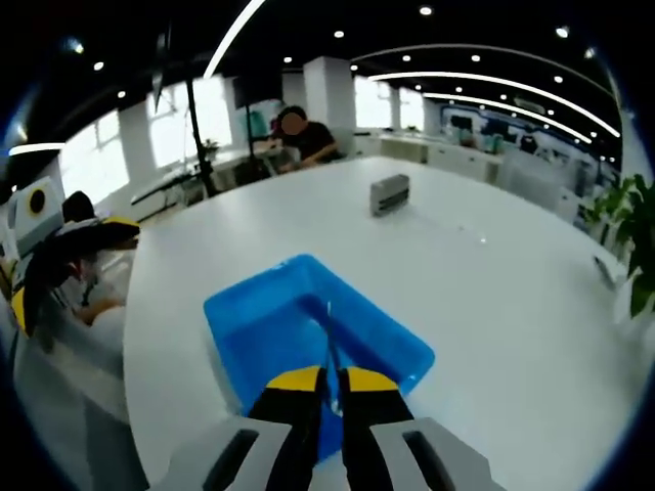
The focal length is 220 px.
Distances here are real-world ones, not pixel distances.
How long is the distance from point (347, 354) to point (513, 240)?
0.417m

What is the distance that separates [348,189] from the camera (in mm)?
577

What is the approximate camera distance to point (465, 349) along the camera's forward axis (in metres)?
0.177

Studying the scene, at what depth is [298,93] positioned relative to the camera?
339.9cm

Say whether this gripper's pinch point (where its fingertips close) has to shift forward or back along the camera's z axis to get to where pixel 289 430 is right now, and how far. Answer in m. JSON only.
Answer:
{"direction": "back", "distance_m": 0.077}

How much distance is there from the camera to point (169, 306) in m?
0.243

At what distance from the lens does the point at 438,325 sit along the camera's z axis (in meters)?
0.206

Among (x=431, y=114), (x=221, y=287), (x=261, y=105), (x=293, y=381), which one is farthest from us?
(x=431, y=114)

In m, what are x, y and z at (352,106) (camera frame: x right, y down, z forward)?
(0.379, -2.661, 3.066)

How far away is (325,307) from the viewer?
227 millimetres

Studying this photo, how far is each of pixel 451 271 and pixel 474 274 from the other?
0.038 m

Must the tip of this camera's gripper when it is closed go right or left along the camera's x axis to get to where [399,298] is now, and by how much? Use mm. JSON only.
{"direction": "right", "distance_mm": 77}

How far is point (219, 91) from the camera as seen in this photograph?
2584 mm

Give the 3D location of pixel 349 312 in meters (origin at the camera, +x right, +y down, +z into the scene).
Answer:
(0.017, 0.046, 0.191)

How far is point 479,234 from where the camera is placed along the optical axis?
0.359 metres

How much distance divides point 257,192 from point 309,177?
0.661ft

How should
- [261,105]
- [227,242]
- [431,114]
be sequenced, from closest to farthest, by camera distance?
[227,242], [261,105], [431,114]

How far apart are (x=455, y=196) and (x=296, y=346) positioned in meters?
0.587

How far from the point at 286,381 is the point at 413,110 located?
6.387 metres

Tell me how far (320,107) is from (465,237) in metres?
3.564

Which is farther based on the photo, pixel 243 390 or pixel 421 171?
pixel 421 171

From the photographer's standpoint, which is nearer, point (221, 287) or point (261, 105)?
point (221, 287)

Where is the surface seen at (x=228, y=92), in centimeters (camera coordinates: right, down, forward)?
(-181.3, -299.9, 268.8)

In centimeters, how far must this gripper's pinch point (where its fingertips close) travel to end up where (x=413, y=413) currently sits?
9.0

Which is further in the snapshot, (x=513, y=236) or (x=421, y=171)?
(x=421, y=171)

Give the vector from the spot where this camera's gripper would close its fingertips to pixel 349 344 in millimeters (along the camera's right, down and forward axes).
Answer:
(14, 16, 68)

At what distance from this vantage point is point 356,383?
83 millimetres
